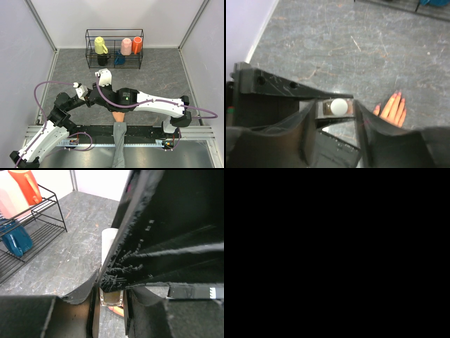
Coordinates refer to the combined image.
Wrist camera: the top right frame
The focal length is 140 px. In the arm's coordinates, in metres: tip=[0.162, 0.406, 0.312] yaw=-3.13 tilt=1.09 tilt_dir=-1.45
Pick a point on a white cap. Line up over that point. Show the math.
White cap: at (338, 106)
Going straight down, the gripper lands at: (335, 103)
Error right in the image ≈ 0.008 m
Error up in the image ≈ -0.005 m
Image right, in the arm's axes = (cos(yaw), sin(yaw)) = (cos(-3.13), sin(-3.13)) = (-1.000, -0.012)
Image up, in the arm's axes = (-sin(yaw), cos(yaw)) = (0.012, -1.000)
Move = error right × image right + error up × image up = 0.008 × (-1.000, -0.012) + (-0.005) × (0.012, -1.000) = (-0.008, 0.005) m
New position = tip + move = (0.162, 0.406) + (-0.008, 0.005) = (0.154, 0.411) m
Distance to move = √((-0.008)² + 0.005²) = 0.009 m
Lined up to begin with (within 0.02 m)? 0.009 < 0.02, so yes
